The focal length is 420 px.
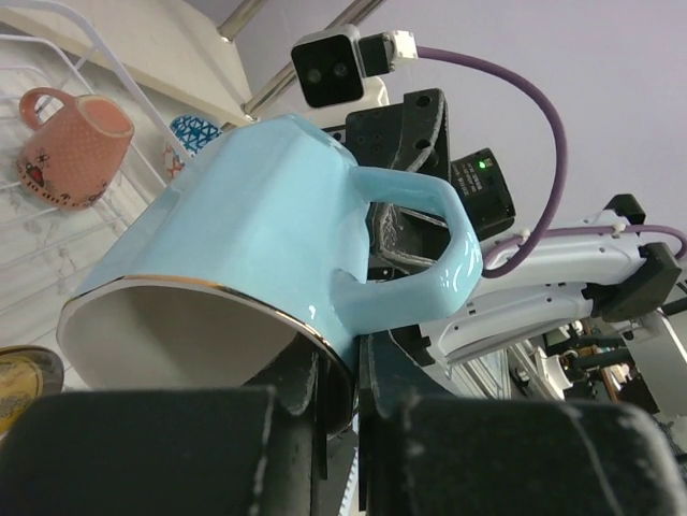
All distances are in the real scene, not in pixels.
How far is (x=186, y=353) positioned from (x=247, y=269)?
0.210ft

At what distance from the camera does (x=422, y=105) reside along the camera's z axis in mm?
231

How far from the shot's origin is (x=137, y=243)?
0.359 ft

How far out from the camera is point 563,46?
587 mm

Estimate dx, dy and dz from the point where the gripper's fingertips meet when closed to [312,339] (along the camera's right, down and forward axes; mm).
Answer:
(-7, 0, -51)

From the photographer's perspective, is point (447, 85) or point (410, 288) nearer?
point (410, 288)

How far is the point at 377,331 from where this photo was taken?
0.358 ft

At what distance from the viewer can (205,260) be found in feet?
0.32

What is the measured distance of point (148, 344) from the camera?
0.448 feet

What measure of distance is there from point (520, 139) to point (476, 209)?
1.358 ft

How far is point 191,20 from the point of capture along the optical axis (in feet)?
1.98

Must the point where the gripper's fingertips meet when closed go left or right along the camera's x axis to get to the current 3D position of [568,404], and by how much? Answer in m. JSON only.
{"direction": "right", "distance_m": 0.019}

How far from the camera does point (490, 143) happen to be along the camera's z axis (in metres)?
0.67

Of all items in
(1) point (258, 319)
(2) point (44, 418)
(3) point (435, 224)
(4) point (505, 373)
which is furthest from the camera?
(4) point (505, 373)

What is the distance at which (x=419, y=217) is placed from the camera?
203 mm

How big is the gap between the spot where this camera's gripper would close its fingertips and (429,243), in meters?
0.09

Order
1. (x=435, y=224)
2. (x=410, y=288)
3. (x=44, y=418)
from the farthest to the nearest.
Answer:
(x=435, y=224) → (x=410, y=288) → (x=44, y=418)

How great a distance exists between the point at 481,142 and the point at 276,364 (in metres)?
0.66

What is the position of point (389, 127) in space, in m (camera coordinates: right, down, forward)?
(0.023, -0.076, 0.241)

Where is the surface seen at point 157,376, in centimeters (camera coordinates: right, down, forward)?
(-6.3, 3.8, 13.8)

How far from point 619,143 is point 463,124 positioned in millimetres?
227

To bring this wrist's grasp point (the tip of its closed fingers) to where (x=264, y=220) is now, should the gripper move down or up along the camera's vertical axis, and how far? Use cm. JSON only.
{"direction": "up", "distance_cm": 2.9}

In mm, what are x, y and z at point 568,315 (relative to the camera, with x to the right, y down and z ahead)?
(247, 63, 472)

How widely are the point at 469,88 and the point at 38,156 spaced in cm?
56.4

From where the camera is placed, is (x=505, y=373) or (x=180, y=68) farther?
(x=505, y=373)

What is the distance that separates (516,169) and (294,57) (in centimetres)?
50.6

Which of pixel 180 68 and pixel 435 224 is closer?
pixel 435 224
